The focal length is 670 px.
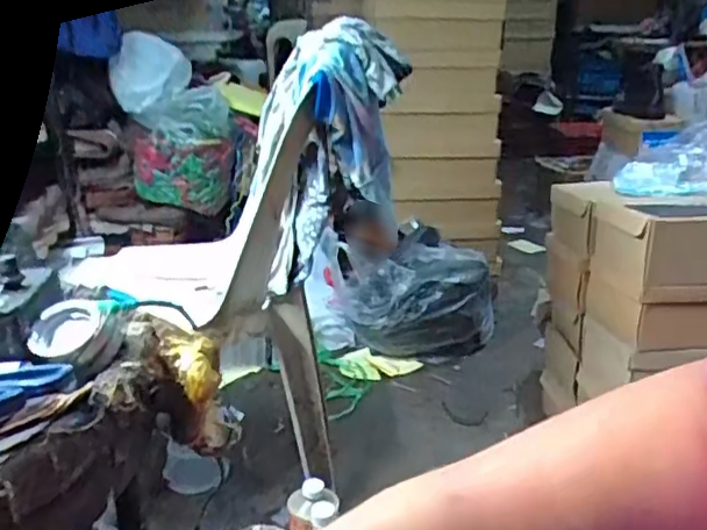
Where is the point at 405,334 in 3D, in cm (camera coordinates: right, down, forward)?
(12.4, 16.6, 160.7)

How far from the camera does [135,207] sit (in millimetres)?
1765

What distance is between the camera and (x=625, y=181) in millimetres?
1236

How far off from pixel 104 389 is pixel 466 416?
109.4 centimetres

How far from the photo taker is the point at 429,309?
159.3cm

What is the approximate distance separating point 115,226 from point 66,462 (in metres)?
1.476

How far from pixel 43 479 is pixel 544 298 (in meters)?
1.288

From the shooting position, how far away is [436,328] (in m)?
1.619

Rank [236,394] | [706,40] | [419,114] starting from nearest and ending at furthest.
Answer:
[236,394], [419,114], [706,40]

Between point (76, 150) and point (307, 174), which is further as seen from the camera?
point (76, 150)

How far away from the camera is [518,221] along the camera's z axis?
2.736m

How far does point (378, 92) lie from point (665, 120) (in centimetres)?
173.8

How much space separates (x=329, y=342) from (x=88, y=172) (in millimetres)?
738

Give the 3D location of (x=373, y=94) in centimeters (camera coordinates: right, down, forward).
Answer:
(2.7, -22.3, 87.6)

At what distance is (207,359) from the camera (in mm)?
506

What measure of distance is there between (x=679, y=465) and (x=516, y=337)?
1468 mm

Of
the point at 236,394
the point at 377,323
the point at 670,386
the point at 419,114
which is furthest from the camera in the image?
the point at 419,114

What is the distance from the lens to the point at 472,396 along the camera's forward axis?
146.2cm

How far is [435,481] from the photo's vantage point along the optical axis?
0.305 metres

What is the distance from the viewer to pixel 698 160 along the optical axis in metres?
1.274

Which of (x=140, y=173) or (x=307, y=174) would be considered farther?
(x=140, y=173)

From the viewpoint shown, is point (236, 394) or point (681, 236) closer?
point (681, 236)

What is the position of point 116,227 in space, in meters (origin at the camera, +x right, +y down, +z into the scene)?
(-0.626, -0.100, 1.769)
